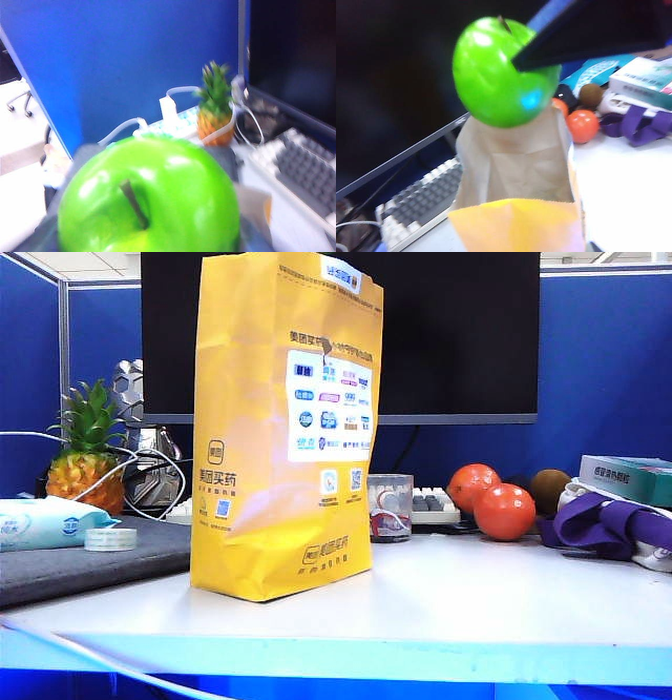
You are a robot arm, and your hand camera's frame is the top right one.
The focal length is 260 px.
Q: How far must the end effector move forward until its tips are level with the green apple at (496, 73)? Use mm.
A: 100 millimetres.
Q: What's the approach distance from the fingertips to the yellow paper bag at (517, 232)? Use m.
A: 0.078 metres.
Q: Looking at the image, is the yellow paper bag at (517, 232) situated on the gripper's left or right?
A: Right.
